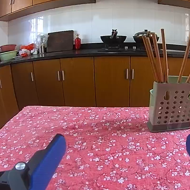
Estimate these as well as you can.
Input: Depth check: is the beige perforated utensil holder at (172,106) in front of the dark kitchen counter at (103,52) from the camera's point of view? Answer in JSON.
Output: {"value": true}
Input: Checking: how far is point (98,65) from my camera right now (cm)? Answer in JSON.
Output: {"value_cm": 155.3}
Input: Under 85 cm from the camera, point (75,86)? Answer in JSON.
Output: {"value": false}
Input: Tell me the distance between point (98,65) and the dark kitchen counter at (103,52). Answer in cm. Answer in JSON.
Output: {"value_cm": 14.4}
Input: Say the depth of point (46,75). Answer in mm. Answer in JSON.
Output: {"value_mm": 1694}
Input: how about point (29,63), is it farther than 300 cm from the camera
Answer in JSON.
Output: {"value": false}
